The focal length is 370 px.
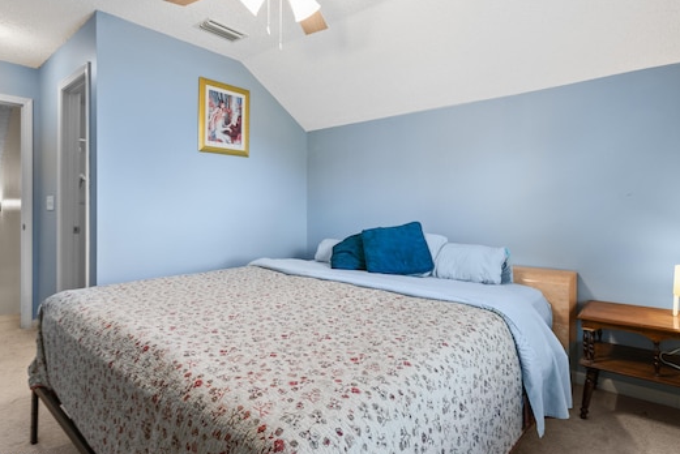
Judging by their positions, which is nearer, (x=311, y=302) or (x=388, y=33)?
(x=311, y=302)

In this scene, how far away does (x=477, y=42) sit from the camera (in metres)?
2.49

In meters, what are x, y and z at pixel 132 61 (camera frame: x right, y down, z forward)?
(-1.53, -1.22, 2.63)

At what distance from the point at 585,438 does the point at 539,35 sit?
231 centimetres

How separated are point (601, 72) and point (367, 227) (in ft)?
7.00

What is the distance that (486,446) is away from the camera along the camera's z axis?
1.38m

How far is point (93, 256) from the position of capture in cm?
253

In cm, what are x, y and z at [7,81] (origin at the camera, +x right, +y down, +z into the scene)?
(-309, -135, 330)

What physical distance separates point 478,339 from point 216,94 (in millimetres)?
2832

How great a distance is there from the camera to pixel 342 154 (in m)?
3.78

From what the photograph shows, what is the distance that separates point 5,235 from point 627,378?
6.13m

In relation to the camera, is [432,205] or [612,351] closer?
[612,351]

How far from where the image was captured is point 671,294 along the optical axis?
7.38ft

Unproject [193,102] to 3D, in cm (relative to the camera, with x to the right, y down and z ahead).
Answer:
(-122, -104, 300)

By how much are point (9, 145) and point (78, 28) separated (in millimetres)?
2505

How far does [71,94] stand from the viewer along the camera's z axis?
3.04 meters

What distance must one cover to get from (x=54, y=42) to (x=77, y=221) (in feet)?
4.90

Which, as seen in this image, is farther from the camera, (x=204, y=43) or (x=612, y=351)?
(x=204, y=43)

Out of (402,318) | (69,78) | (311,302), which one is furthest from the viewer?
(69,78)

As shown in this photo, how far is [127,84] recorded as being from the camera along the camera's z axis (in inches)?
103

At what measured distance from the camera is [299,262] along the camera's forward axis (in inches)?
118

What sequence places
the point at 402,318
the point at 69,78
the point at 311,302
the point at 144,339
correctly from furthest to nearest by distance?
the point at 69,78
the point at 311,302
the point at 402,318
the point at 144,339

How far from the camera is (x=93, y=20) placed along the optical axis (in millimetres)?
2507
